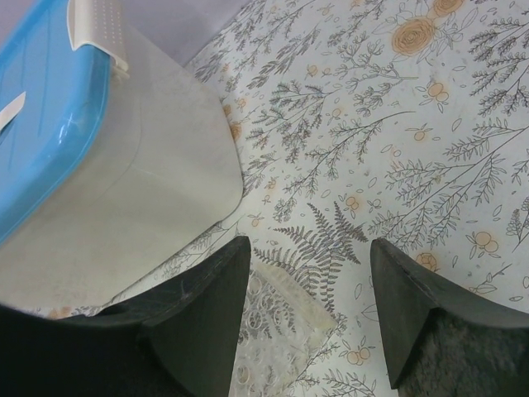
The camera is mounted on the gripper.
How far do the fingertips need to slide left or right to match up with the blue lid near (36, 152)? Left: 17.5 cm
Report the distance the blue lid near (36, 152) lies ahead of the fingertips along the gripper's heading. Roughly 8.8 cm
